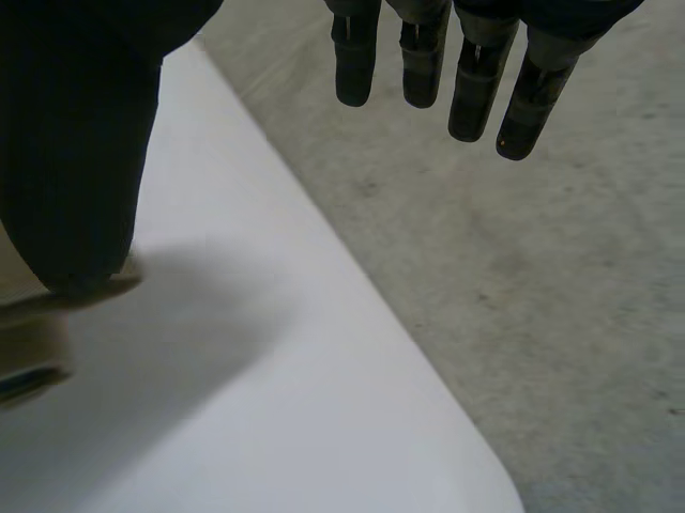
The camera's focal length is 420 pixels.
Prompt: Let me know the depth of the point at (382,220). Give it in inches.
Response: 21.8

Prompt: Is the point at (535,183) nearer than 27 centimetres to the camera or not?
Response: No

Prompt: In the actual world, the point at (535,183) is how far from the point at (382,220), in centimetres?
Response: 18.9

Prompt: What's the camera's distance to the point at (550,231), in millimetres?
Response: 501

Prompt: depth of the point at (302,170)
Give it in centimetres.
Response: 57.4

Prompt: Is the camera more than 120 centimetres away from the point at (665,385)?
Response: No

